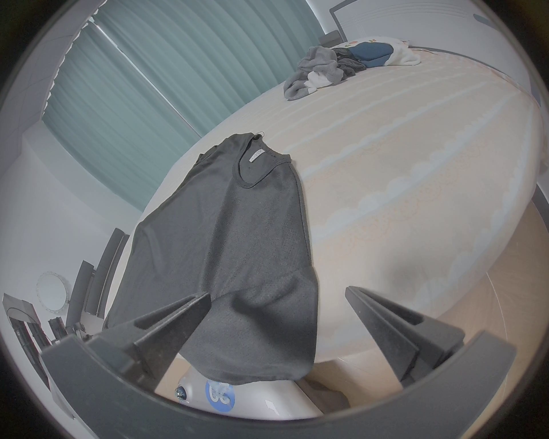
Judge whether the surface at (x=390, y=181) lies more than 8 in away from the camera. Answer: no
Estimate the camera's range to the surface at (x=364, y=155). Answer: Somewhere near 5.2 in.
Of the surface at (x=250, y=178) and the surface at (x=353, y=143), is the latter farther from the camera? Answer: no
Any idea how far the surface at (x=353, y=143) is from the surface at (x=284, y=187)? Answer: About 3.9 in, straight-line.
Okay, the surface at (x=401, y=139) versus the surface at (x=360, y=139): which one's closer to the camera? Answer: The surface at (x=401, y=139) is closest.
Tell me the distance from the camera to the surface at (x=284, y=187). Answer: Somewhere near 6.3 in.
